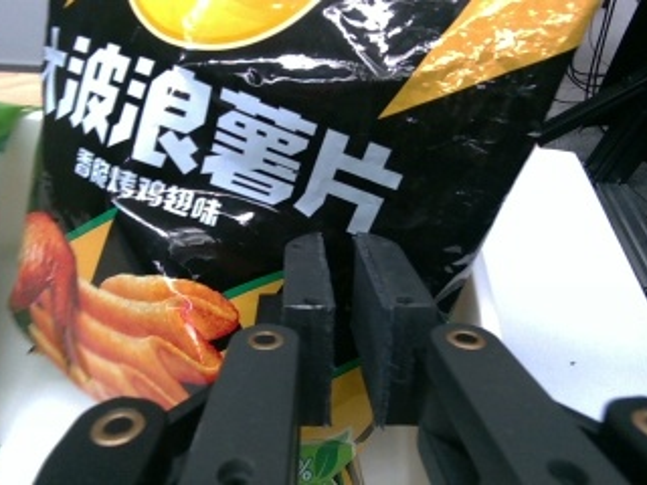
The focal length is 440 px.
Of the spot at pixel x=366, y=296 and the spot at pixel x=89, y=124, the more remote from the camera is the spot at pixel x=89, y=124.
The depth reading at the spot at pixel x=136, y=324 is 11.7 centimeters.
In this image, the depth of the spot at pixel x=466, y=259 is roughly 12.0 centimeters.
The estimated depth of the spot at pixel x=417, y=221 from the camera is 11.3 centimeters.
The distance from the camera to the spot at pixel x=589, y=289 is 22.0 centimeters.
